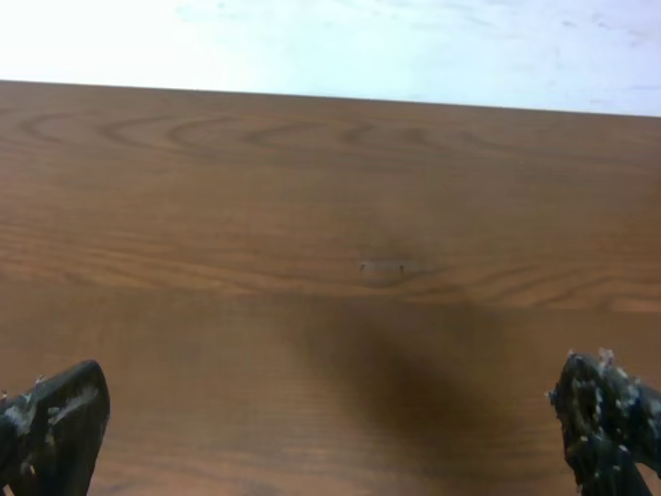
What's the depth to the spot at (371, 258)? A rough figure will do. 19 inches
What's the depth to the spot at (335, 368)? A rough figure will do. 16 inches
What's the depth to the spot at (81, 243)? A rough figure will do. 19 inches
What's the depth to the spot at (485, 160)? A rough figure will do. 24 inches
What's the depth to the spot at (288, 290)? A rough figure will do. 18 inches
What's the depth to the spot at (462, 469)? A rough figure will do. 15 inches
